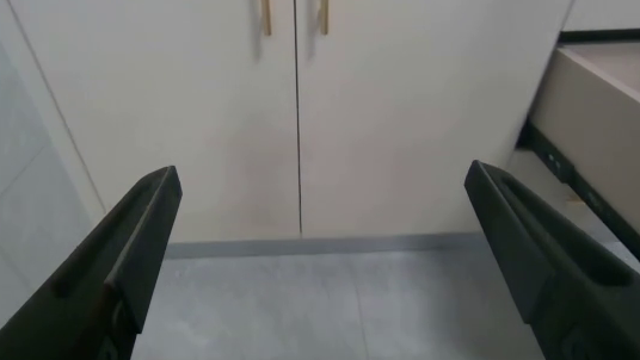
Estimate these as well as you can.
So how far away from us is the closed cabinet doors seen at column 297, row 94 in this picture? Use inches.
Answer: Approximately 25.0 inches.
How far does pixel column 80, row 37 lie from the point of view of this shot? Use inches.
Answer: Pixel column 80, row 37 sits about 21.2 inches away.
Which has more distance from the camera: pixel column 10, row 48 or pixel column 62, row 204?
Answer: Pixel column 62, row 204, it's more distant.
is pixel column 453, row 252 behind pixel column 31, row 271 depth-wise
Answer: yes
